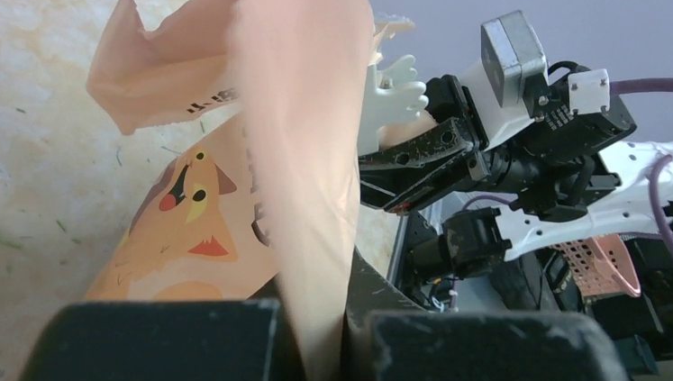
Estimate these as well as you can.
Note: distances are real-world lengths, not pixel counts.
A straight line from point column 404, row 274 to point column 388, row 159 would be 358 mm long.
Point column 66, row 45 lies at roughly 366 mm from the camera.
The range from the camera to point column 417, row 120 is 265 mm.
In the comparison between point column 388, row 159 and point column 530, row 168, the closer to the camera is point column 388, row 159.
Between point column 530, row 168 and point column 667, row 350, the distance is 4532 mm.
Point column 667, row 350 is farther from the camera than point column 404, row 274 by 2954 mm.
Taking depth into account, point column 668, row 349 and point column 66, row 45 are 4809 mm apart.
